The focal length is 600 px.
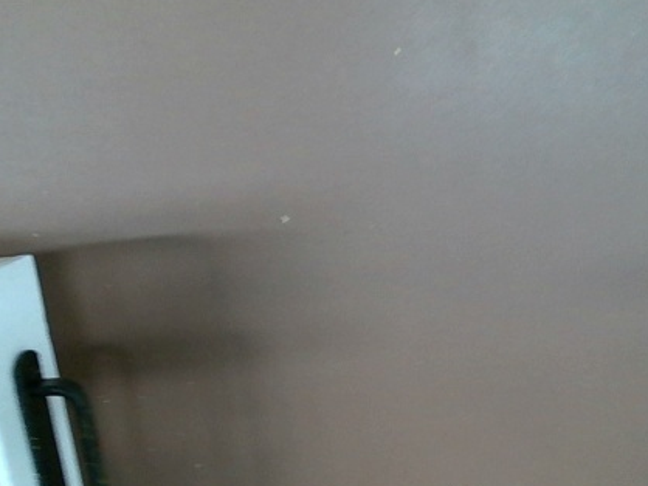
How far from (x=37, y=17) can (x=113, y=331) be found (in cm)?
25.5

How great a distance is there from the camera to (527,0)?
17.65 inches

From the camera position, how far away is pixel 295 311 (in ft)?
1.635

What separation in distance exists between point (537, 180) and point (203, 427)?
34.9 cm

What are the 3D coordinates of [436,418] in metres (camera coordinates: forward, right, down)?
(0.511, 0.097, 0.152)

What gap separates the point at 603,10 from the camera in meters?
0.447

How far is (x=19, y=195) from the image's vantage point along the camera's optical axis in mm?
489

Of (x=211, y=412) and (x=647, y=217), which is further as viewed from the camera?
(x=211, y=412)

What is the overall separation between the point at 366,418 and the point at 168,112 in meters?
0.303

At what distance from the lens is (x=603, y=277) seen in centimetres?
48.2

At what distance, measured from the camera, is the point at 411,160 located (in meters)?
0.472

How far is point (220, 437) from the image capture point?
0.522 m

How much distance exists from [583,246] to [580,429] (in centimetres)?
16.1

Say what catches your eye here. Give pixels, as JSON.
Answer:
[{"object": "handle", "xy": [70, 449]}]

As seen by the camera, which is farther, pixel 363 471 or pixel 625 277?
pixel 363 471

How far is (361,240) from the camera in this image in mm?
485

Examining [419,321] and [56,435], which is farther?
[419,321]

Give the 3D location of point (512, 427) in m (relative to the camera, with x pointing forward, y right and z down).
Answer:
(0.509, 0.162, 0.160)
